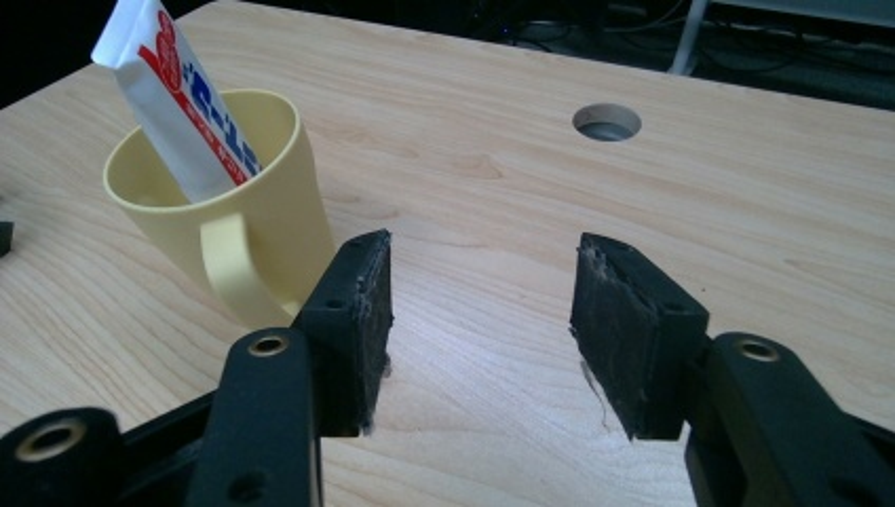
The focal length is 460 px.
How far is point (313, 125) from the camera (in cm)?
38.2
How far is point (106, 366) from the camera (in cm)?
24.9
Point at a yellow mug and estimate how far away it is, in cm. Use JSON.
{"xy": [248, 239], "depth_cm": 17.7}
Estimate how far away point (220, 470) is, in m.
0.048
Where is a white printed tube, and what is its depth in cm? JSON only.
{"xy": [182, 115], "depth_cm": 15.5}
